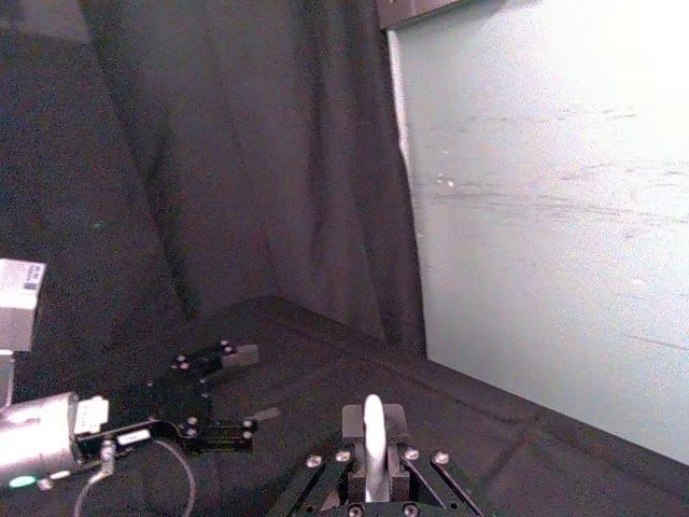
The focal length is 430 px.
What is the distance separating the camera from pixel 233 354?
40.5cm

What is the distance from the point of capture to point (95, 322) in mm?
723

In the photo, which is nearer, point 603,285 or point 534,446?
point 534,446

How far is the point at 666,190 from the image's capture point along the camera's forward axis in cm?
56.4

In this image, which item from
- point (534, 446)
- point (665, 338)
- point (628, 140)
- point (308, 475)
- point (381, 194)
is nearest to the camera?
point (308, 475)

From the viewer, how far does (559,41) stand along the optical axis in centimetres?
60.6

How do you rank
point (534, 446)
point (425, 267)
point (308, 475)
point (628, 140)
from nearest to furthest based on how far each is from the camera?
point (308, 475), point (534, 446), point (628, 140), point (425, 267)

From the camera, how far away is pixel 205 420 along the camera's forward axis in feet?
1.096

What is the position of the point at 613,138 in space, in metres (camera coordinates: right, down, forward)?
(0.380, -0.170, 0.593)

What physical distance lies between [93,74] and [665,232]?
2.835 feet

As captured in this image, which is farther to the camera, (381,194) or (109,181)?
(381,194)

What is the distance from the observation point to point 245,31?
0.729 metres

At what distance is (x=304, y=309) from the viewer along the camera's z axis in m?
0.789

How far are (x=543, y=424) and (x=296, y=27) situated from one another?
733 millimetres

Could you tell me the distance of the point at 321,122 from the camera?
2.713 ft

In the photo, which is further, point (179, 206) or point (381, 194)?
point (381, 194)

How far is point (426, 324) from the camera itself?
0.986 meters

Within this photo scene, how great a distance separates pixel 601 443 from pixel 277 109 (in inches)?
27.66

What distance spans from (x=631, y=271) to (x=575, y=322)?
0.131 meters

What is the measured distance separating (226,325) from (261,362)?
17.1cm

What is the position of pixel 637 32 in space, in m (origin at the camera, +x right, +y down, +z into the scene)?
(0.376, -0.289, 0.538)

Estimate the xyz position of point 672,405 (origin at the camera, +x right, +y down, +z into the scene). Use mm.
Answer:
(501, 224, 641)

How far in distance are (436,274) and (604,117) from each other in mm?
434
